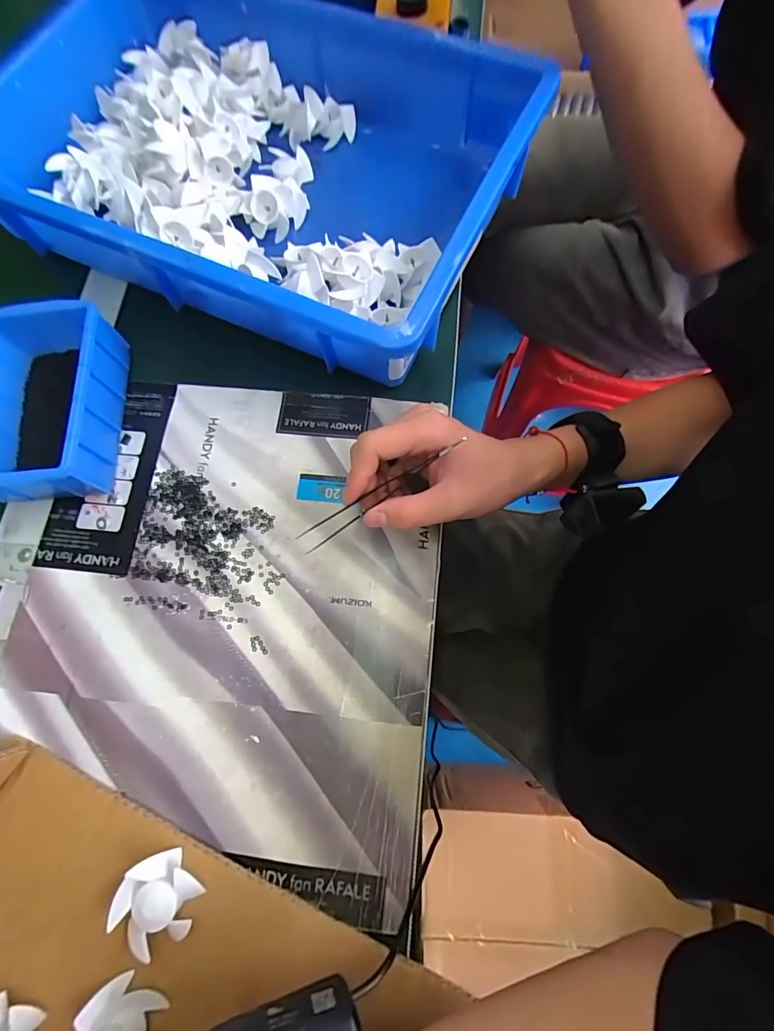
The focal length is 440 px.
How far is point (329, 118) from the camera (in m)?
0.423
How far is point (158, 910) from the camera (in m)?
0.241
